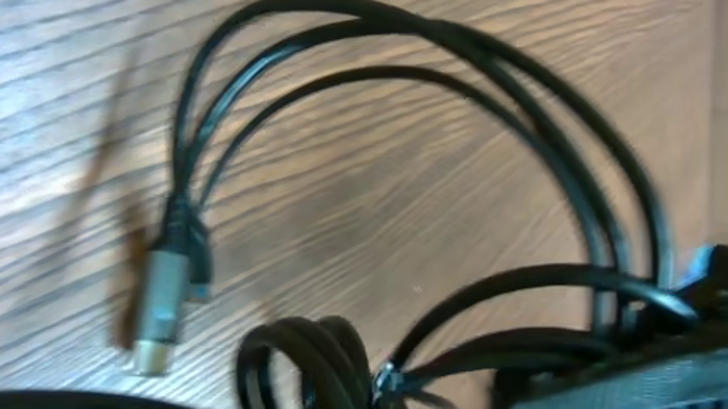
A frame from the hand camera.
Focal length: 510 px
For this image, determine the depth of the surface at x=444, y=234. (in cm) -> 32.6 centimeters or so.
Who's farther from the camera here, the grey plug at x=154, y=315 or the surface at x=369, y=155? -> The surface at x=369, y=155.
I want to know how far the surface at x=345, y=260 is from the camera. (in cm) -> Its depth is about 27.1 centimeters.
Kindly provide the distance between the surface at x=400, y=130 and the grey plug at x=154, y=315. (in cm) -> roughly 16.4 centimeters
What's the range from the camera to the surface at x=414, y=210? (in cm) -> About 30.4 centimeters from the camera.
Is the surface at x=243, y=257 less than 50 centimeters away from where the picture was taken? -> Yes.
